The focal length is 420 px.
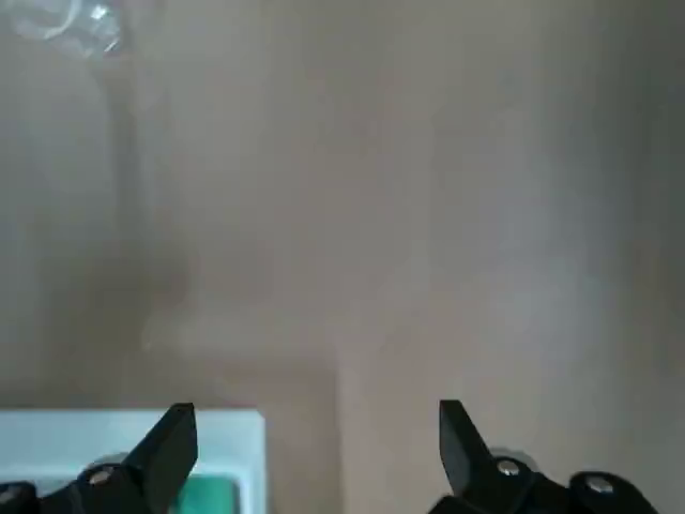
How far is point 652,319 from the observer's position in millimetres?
358

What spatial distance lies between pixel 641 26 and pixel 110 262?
1.540 feet

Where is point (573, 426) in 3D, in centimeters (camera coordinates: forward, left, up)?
(37.2, -20.8, -15.2)

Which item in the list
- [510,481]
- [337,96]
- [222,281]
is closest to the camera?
[510,481]

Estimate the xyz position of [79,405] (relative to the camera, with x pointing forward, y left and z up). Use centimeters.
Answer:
(36.5, 23.5, -13.0)

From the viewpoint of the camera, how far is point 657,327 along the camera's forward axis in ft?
1.18

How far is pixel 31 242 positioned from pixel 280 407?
0.832 ft

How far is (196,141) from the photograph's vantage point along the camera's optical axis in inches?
13.15

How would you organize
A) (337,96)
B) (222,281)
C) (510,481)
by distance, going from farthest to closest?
(222,281), (337,96), (510,481)

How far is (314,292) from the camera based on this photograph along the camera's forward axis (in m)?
0.35

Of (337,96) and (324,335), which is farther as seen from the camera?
(324,335)

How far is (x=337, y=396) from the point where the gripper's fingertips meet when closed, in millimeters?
221

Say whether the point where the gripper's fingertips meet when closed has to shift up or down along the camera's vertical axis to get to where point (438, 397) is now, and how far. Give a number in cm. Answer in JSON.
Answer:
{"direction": "down", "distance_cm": 6.9}

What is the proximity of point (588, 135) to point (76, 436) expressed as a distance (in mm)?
495

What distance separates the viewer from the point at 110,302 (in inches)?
13.89

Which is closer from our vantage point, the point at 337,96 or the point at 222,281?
the point at 337,96

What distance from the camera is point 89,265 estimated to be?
34.8 cm

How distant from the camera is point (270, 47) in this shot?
324 millimetres

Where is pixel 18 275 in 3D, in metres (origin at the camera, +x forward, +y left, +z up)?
(0.349, 0.276, -0.014)

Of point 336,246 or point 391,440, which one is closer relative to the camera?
point 336,246

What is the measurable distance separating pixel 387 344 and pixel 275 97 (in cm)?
22.5

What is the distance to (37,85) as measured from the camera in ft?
1.07

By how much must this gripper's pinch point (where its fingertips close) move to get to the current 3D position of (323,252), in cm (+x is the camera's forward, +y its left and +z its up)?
(19.2, 0.8, 6.0)

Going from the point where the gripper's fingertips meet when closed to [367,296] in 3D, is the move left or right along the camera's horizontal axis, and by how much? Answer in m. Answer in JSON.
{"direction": "right", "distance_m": 0.029}

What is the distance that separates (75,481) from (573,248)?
0.36 metres

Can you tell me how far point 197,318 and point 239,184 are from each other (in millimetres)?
120

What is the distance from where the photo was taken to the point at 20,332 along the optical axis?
35.6cm
